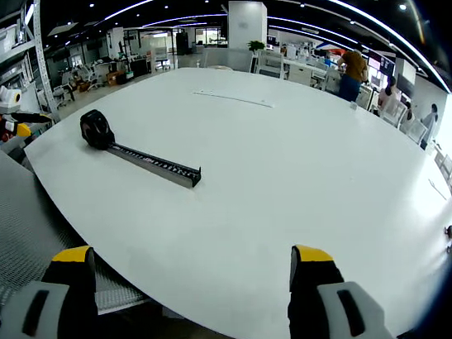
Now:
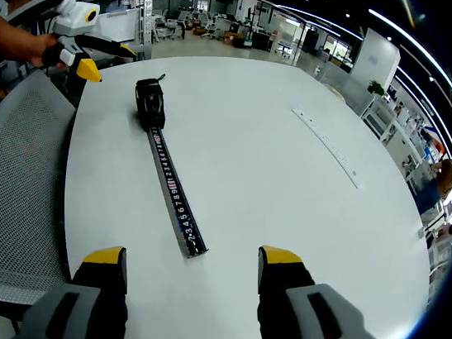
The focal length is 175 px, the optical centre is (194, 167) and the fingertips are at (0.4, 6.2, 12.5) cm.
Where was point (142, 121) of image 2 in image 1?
[97, 145]
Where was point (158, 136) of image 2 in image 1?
[116, 146]
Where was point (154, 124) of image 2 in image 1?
[108, 140]
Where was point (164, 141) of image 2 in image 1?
[123, 147]
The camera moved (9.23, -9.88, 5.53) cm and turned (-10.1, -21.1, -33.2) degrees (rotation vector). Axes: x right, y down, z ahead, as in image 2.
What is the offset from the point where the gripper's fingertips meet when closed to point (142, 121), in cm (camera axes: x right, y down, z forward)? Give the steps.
Same point in image 1: (97, 145)
Lens distortion: too large to triangulate
Depth ≈ 31.4 cm
Right of the camera ≈ -9.8 cm
Down from the camera ≈ -8.6 cm
From the fingertips = (right, down, depth) - fingertips = (-9.8, -8.6, 31.4) - (0.4, 6.2, 12.5) = (-10.2, -14.8, 18.9) cm
Would the fingertips close on that exact spot? no
